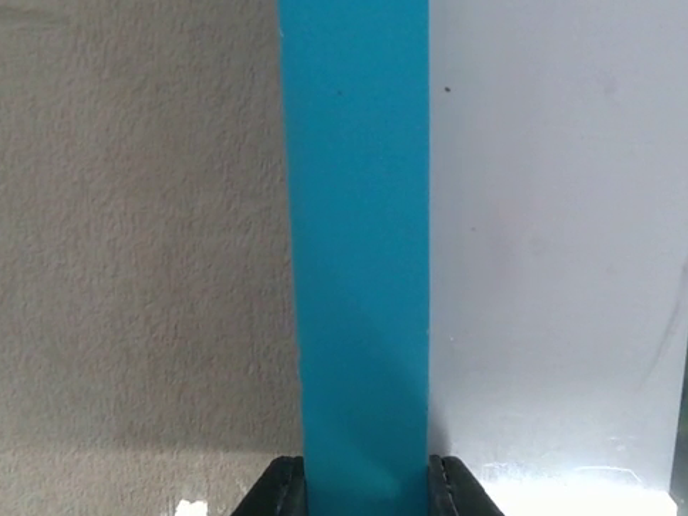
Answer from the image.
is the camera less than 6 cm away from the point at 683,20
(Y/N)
N
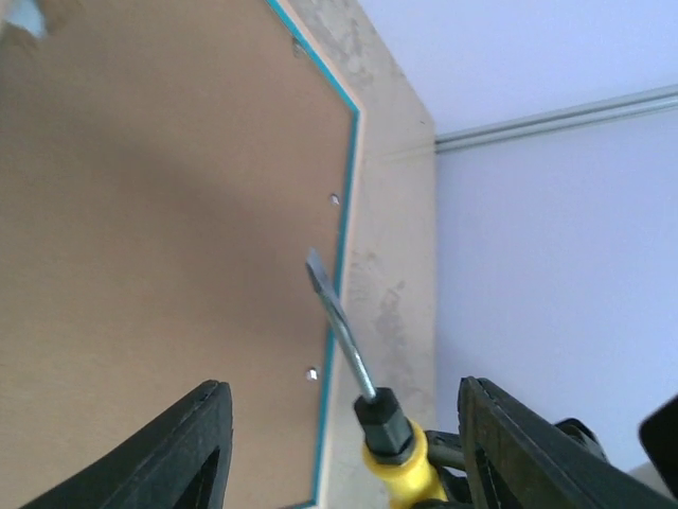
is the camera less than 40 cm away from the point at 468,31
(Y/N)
N
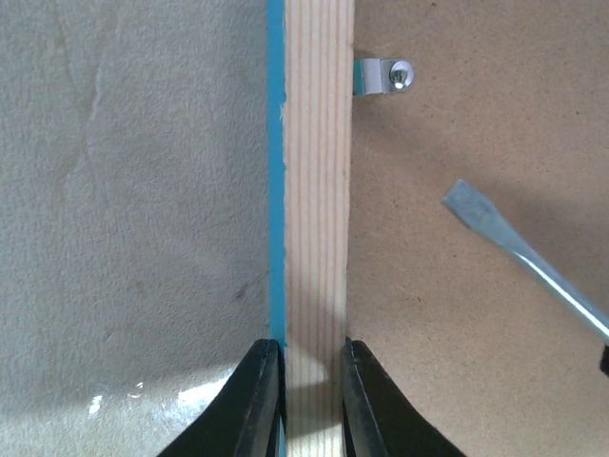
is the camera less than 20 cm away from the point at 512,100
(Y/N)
Y
